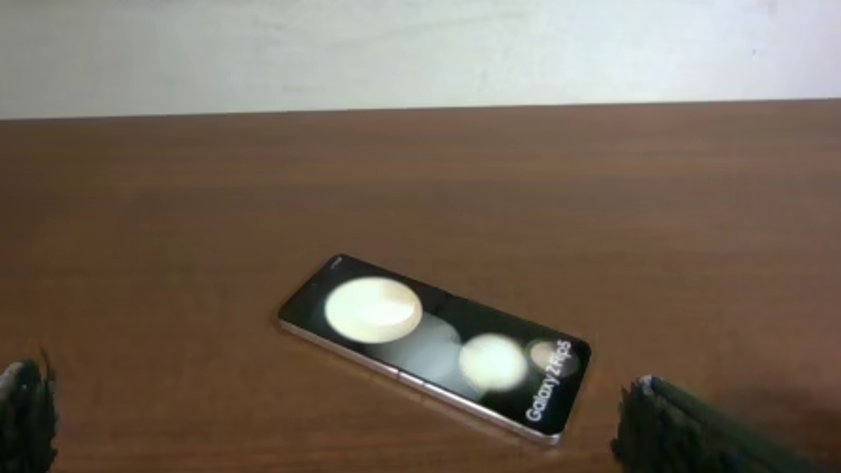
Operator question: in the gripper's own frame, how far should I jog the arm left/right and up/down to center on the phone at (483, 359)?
7.2 cm right, 15.0 cm down.
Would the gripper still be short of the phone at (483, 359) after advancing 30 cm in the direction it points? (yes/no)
No.
